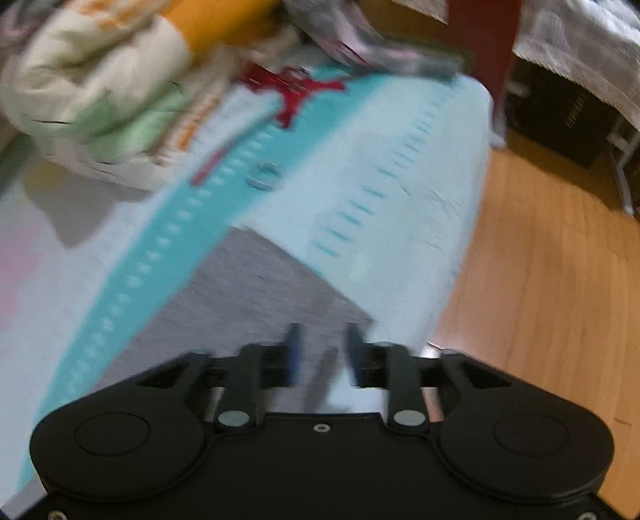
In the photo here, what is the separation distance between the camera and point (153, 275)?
9.88 inches

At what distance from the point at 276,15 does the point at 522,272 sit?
679mm

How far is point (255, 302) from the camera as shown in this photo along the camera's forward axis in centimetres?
21.6

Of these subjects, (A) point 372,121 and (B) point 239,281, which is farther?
(A) point 372,121

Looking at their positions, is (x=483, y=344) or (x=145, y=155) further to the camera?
(x=483, y=344)

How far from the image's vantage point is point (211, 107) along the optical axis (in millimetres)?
338

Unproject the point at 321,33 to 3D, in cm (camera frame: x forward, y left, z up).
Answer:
(33.5, 0.2, 32.5)

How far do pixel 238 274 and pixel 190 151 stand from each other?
0.657 ft

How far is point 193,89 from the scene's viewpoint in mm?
293

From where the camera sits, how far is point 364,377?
0.290 ft

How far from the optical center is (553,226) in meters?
0.596

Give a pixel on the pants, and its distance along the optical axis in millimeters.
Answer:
[256, 288], 221 millimeters

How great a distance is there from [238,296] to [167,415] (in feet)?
0.557

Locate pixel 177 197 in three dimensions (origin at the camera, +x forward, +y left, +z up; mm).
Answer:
(292, 159, 70)

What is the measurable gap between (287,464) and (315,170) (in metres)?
0.276

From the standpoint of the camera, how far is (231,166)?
30.5cm

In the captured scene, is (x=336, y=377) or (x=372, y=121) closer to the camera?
(x=336, y=377)

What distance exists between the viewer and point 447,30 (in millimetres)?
332
